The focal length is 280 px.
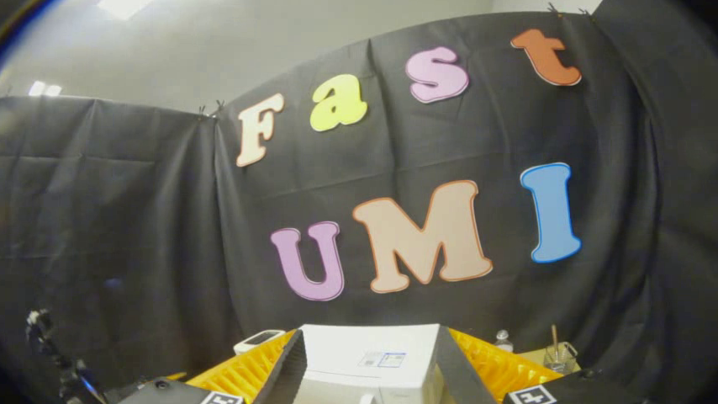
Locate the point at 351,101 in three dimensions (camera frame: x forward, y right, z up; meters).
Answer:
(0.861, -0.027, 0.390)

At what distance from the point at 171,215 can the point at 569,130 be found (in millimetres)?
1414

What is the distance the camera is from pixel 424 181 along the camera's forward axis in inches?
29.53

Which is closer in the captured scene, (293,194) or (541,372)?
(541,372)

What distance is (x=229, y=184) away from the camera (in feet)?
3.532

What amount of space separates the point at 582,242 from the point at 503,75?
0.618m

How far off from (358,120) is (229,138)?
2.156 ft

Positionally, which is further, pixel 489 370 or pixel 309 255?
pixel 309 255

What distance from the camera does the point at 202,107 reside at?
120.7cm

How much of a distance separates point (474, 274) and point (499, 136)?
0.452m

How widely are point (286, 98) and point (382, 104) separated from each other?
16.73 inches

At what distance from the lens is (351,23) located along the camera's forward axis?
2.882 feet

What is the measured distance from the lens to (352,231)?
828 mm

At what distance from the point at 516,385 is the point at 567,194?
0.744m

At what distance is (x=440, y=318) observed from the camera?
0.708 m

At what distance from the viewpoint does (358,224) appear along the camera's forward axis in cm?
82.2

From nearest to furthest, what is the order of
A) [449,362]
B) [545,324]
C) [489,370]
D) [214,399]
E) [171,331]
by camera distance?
[214,399]
[489,370]
[449,362]
[545,324]
[171,331]

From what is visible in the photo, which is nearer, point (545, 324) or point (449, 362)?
point (449, 362)

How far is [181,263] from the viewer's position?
2.783 feet

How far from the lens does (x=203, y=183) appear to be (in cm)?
104.6

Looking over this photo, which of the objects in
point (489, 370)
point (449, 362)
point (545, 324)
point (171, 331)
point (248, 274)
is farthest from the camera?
point (248, 274)

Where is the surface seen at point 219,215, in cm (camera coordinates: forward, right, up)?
(107.6, -62.2, -5.6)

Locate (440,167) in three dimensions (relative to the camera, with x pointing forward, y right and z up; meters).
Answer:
(0.734, 0.230, 0.115)
